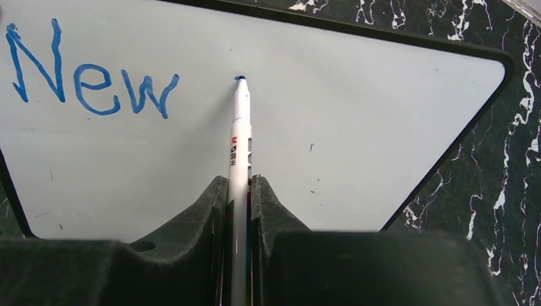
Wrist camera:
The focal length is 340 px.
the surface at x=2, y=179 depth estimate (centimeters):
20.5
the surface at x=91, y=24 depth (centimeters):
14.6
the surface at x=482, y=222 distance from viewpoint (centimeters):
42.7
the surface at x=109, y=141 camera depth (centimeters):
19.6
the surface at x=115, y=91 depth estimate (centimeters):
17.3
